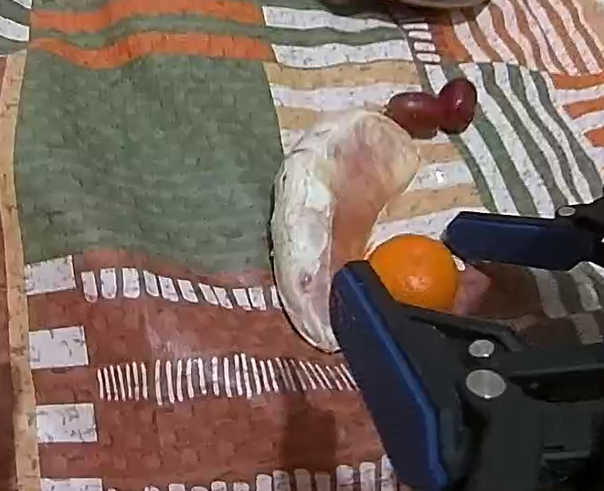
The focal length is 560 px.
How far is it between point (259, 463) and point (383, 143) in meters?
0.133

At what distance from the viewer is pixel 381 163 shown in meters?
0.224

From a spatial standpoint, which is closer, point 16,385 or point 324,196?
point 16,385

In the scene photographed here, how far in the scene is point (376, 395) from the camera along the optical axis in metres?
0.095

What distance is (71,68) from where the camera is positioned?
0.213 metres

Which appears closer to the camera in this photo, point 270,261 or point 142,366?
point 142,366

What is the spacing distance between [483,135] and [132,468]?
0.210 metres

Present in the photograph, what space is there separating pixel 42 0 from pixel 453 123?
0.205 m

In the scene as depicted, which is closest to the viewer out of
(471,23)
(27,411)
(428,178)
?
(27,411)

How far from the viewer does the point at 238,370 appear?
0.530 feet

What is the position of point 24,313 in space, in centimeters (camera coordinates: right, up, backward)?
(-8.7, -2.5, -16.4)

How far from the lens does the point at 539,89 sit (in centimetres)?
30.9

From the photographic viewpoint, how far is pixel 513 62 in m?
0.302

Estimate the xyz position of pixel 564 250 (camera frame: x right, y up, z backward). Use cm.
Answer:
(9.5, -0.6, -18.7)

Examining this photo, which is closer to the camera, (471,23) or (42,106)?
(42,106)

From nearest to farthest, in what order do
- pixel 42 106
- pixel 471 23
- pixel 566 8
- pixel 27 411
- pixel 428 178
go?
pixel 27 411
pixel 42 106
pixel 428 178
pixel 471 23
pixel 566 8

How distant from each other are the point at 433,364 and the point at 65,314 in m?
0.118

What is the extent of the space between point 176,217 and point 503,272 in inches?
5.20

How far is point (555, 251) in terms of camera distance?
19.0cm

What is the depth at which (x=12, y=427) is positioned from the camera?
153 millimetres

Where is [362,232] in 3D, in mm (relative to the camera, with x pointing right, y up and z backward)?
(23, 4, -210)

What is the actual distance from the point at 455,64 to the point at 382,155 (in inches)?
3.90

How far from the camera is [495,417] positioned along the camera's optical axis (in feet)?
0.259
